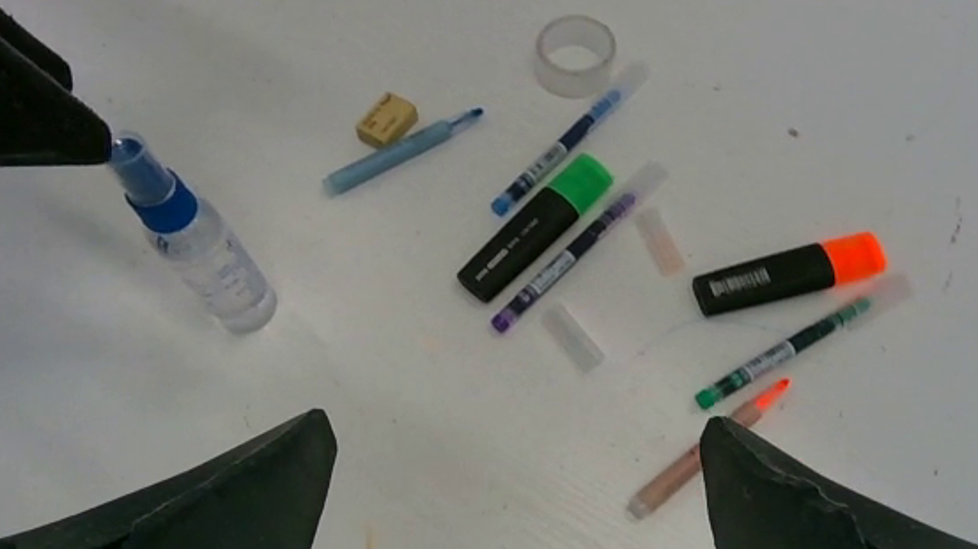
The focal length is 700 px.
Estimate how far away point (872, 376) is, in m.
0.366
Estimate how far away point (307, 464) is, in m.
0.135
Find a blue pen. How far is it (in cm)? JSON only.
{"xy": [633, 78], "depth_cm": 44.0}
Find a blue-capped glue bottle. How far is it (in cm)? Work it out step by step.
Pixel: (192, 238)
Edge pixels: (161, 255), (214, 209)
Apparent size = sqrt((214 - 161)^2 + (255 - 209)^2) = 70 px
Physical size ≈ 3.0 cm
Distance from the camera = focal length * physical size / apparent size = 700 * 3.0 / 70 = 30.0 cm
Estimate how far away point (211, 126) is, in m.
0.419
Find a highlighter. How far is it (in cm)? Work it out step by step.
Pixel: (840, 261)
Edge pixels: (694, 296), (882, 251)
Apparent size = sqrt((882 - 694)^2 + (296 - 251)^2) = 193 px
Physical size ≈ 10.8 cm
Distance from the camera = focal length * physical size / apparent size = 700 * 10.8 / 193 = 39.2 cm
